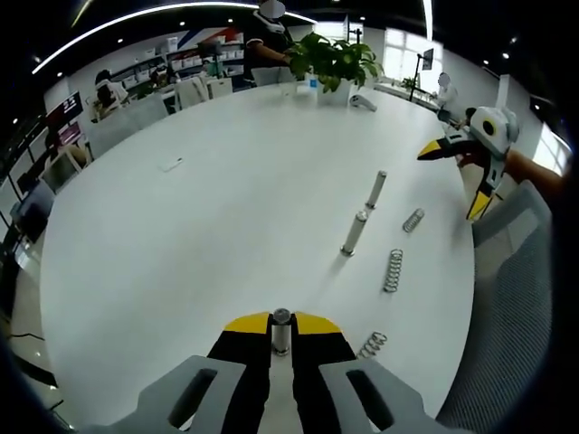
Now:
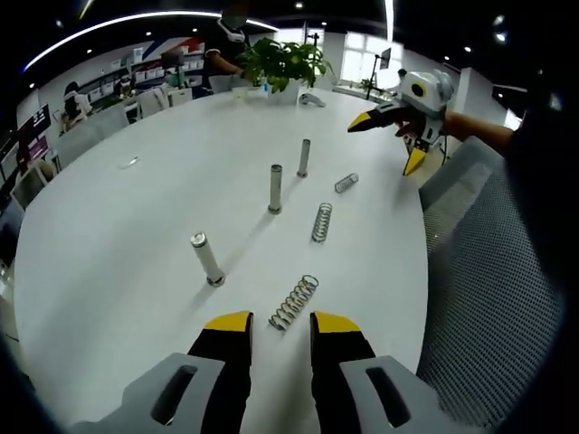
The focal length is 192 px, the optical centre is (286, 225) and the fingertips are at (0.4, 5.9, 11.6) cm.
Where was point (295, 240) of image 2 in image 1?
[366, 290]
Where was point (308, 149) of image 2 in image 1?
[382, 182]
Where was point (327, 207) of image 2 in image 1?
[398, 254]
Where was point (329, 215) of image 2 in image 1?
[400, 263]
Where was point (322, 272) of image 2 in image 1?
[390, 327]
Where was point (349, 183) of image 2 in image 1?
[416, 221]
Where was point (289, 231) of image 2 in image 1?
[361, 279]
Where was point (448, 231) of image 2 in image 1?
[491, 276]
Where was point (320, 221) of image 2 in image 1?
[392, 271]
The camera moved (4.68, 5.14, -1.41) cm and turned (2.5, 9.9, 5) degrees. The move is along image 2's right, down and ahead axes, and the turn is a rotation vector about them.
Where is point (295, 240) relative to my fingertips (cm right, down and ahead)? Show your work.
Same point in image 1: (366, 290)
Lens distortion: too large to triangulate
Depth by eye ≈ 19.6 cm
Right of the camera = (x − centre x) × depth ÷ focal length = (295 − 286) × 19.6 ÷ 192 = 0.9 cm
Down from the camera = (y − centre y) × depth ÷ focal length = (240 − 225) × 19.6 ÷ 192 = 1.5 cm
From the fingertips = (right, down, depth) − fingertips = (0.9, 1.5, 19.6) − (0.4, 5.9, 11.6) = (0.5, -4.4, 8.0) cm
Is that point where the fingertips would close? no
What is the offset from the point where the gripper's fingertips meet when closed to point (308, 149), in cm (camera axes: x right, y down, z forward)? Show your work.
Same point in image 1: (382, 182)
Lens distortion: large, but it has little effect on this depth
Corrected for the turn = (382, 182) rotated by (-2.5, -9.9, -5) degrees = (339, 187)
Disparity in y = 187 − 149 = 38 px
Pixels from centre = 187 − 225 = -38 px
Depth = (focal length × move down − pixels from centre × move ahead) ÷ disparity = (192 × 5.14 − (-38) × (-1.41)) ÷ 38 = (986.88 − 53.58) ÷ 38 = 933.3 ÷ 38 = 24.6 cm
Right of the camera ≈ 2.9 cm
Down from the camera ≈ -10.3 cm
From the fingertips = (right, down, depth) − fingertips = (2.9, -10.3, 24.6) − (0.4, 5.9, 11.6) = (2.5, -16.2, 13.0) cm
Is that point where the fingertips would close? no
